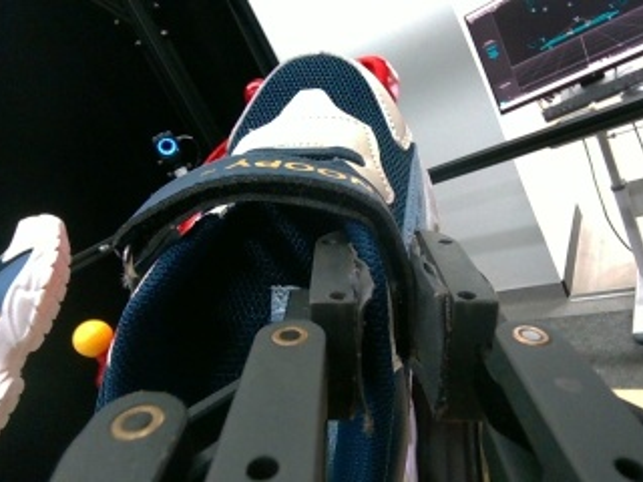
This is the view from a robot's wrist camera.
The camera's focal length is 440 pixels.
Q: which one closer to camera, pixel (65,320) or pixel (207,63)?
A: pixel (65,320)
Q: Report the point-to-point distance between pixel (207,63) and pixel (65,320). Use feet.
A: approximately 3.2 feet
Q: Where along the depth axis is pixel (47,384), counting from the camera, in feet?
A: approximately 3.8 feet
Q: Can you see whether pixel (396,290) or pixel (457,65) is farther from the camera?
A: pixel (457,65)
